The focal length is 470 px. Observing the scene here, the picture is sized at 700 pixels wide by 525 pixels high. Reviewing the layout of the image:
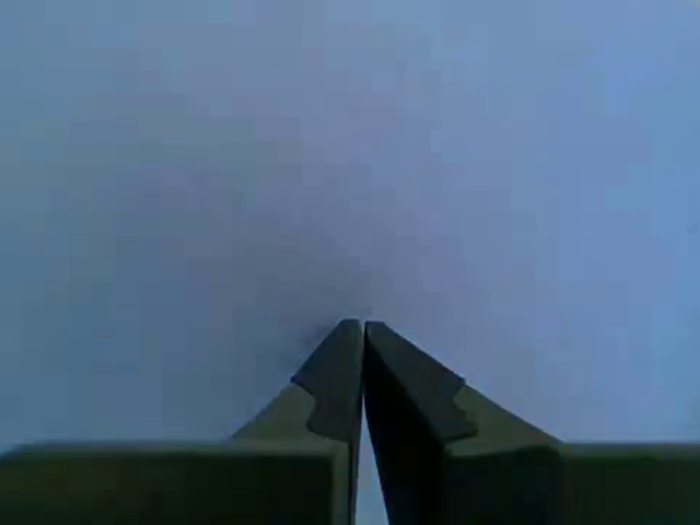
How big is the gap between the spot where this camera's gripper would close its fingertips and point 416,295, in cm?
1.7

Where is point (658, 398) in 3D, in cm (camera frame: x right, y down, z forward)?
(9.0, 4.0, 14.2)

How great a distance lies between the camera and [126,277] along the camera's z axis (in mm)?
96

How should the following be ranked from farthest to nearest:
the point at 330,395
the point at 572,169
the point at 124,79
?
1. the point at 572,169
2. the point at 124,79
3. the point at 330,395

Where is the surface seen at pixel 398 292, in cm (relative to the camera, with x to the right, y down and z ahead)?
(1.2, 0.7, 11.4)

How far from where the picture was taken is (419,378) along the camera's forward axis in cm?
7.6

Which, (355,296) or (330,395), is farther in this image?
(355,296)

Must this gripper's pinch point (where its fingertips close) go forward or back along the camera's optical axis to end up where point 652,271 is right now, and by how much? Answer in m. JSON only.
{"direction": "forward", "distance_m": 0.029}

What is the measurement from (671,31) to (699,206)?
0.050 metres

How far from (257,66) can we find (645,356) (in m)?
0.131

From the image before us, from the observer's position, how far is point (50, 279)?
91 mm

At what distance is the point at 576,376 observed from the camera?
13.2cm

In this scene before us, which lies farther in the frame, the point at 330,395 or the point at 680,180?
the point at 680,180

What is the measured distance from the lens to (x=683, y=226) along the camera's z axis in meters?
0.141

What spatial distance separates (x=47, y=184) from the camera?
3.56 inches

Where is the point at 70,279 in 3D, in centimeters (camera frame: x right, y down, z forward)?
(-5.7, 0.3, 9.3)

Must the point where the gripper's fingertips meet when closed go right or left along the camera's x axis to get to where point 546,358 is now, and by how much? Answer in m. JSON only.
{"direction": "right", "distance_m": 0.047}

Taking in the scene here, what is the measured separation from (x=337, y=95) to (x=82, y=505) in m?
0.095

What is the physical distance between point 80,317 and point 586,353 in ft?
0.416

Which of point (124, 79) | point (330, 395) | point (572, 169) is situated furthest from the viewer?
point (572, 169)

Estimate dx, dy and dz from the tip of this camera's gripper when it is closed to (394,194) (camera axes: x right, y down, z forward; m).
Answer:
(0.006, -0.035, 0.003)

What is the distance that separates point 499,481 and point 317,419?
0.99 inches

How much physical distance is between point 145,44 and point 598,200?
11.9 cm

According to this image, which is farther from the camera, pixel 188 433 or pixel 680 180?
pixel 680 180

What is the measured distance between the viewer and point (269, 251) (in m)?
0.104

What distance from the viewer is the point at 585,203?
0.130 meters

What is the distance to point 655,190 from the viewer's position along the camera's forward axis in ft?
0.450
